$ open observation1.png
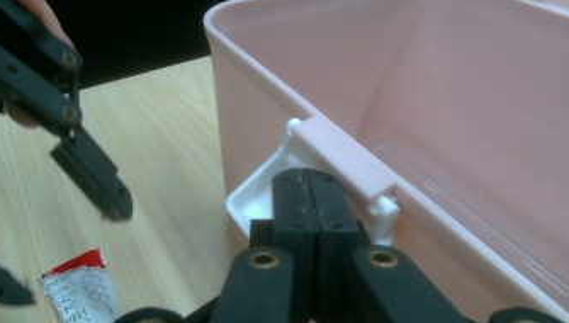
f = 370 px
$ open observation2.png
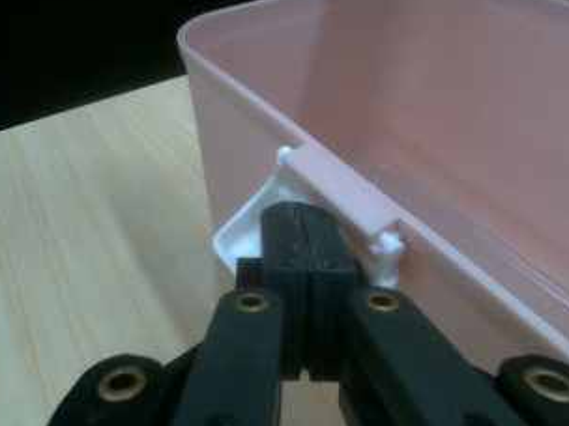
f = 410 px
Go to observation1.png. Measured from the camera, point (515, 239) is 23.8 cm away.
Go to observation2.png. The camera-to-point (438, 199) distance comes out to 27.4 cm.
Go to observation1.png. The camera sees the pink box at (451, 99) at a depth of 24.9 cm.
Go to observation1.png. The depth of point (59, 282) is 18.4 cm.
